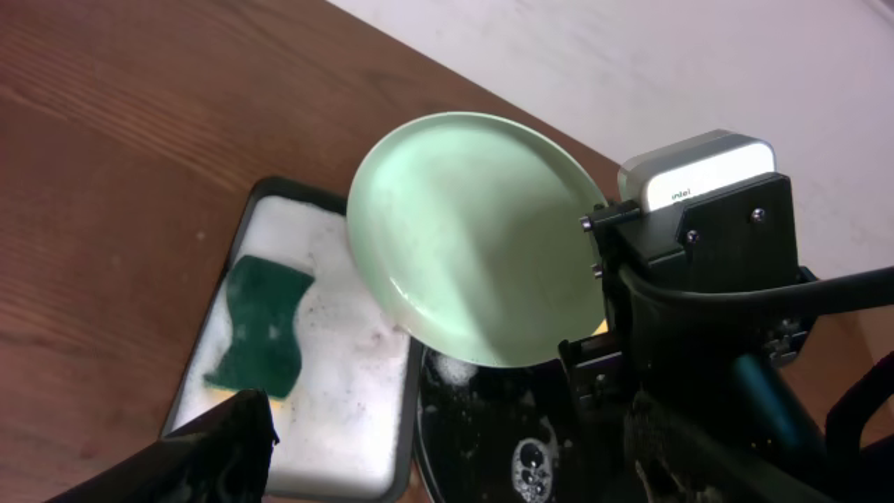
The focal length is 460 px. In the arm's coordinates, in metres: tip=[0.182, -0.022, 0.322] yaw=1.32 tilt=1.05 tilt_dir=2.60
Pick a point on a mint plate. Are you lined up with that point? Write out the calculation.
Mint plate: pixel (475, 238)
Spot straight below the gripper: (257, 482)
Offset right in the picture ≈ 0.082 m
Offset up in the picture ≈ 0.137 m
Picture right, in the arm's axes = (cos(yaw), sin(yaw)) = (cos(1.32), sin(1.32)) = (0.248, 0.969)
Picture up, in the arm's axes = (-sin(yaw), cos(yaw)) = (-0.969, 0.248)
Move = offset right × picture right + offset up × picture up = 0.082 × (0.248, 0.969) + 0.137 × (-0.969, 0.248) = (-0.112, 0.113) m
New position = tip + move = (0.182, -0.022) + (-0.112, 0.113) = (0.070, 0.091) m
Distance to move = √((-0.112)² + 0.113²) = 0.159 m
Lined up (within 0.02 m)? 0.159 ≥ 0.02, so no
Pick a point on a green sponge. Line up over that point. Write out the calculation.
Green sponge: pixel (261, 324)
Spot straight below the gripper: (257, 482)
Offset right in the picture ≈ -0.024 m
Offset up in the picture ≈ 0.117 m
Picture right, in the arm's axes = (cos(yaw), sin(yaw)) = (cos(1.32), sin(1.32)) = (0.248, 0.969)
Picture up, in the arm's axes = (-sin(yaw), cos(yaw)) = (-0.969, 0.248)
Move = offset right × picture right + offset up × picture up = -0.024 × (0.248, 0.969) + 0.117 × (-0.969, 0.248) = (-0.119, 0.006) m
New position = tip + move = (0.182, -0.022) + (-0.119, 0.006) = (0.063, -0.016) m
Distance to move = √((-0.119)² + 0.006²) = 0.119 m
Lined up to begin with (within 0.02 m)? 0.119 ≥ 0.02, so no
